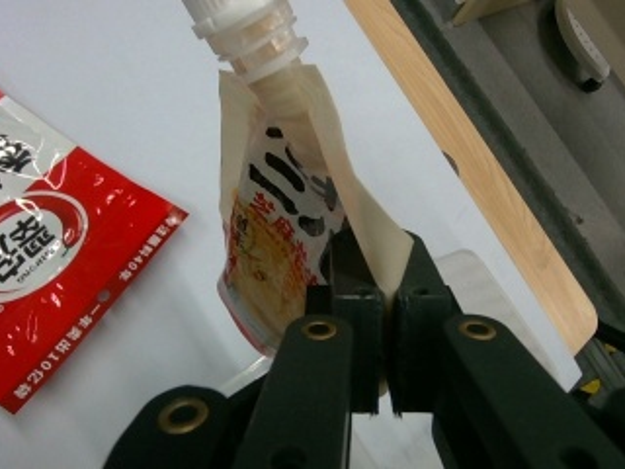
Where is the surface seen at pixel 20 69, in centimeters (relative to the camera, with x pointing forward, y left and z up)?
(33.2, 22.1, 12.5)

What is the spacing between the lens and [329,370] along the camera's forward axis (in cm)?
6.1

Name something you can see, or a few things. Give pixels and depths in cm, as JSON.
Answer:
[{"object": "red snack bag", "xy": [0, 235], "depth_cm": 28.9}]

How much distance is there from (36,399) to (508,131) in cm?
148.0

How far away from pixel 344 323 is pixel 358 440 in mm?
288

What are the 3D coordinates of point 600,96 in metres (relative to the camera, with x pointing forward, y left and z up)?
(1.641, -1.164, 0.557)

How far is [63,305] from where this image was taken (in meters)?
0.278

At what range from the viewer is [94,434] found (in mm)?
273

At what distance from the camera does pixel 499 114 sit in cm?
141.5

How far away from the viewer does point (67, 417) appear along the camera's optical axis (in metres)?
0.271

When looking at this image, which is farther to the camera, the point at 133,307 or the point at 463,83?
the point at 463,83

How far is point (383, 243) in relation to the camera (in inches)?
3.50

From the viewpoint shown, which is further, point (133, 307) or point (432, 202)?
point (432, 202)

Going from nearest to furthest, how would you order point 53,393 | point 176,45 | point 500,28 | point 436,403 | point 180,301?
point 436,403 → point 53,393 → point 180,301 → point 176,45 → point 500,28

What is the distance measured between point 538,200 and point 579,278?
0.909 ft

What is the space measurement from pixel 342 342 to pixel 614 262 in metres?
1.647

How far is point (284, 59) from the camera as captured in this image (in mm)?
80

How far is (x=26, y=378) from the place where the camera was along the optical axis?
0.843ft
